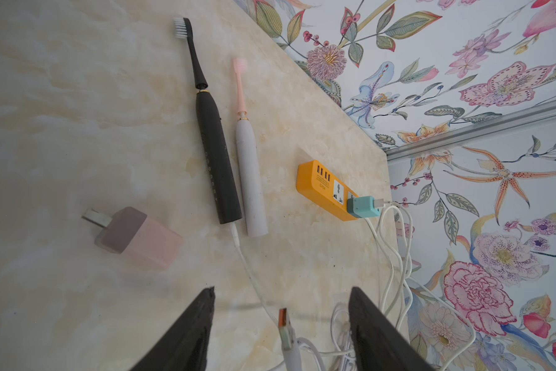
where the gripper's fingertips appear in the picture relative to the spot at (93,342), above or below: above
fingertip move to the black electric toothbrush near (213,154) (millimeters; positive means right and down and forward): (-72, -13, 144)
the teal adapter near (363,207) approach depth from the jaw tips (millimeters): 239
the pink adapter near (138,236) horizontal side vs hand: left
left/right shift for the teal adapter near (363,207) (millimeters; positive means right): 137
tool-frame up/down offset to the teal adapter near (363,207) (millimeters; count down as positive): 109
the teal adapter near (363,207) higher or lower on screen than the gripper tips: higher
